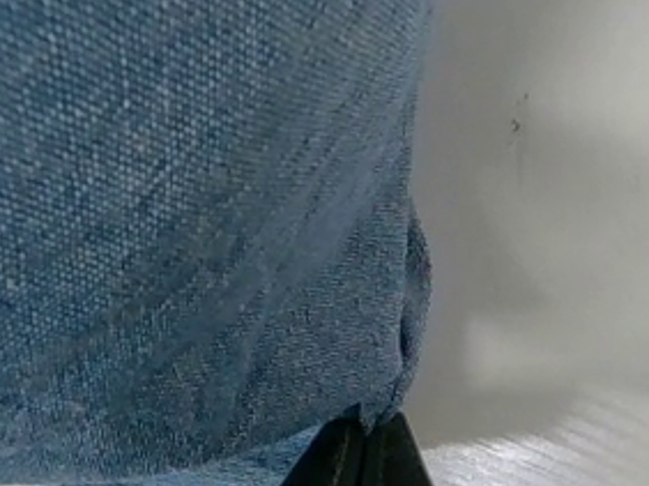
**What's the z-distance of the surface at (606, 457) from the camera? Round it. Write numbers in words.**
fourteen centimetres

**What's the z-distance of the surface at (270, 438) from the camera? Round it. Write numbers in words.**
thirteen centimetres

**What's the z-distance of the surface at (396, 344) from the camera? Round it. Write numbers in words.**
thirteen centimetres

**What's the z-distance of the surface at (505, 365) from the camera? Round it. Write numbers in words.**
fourteen centimetres

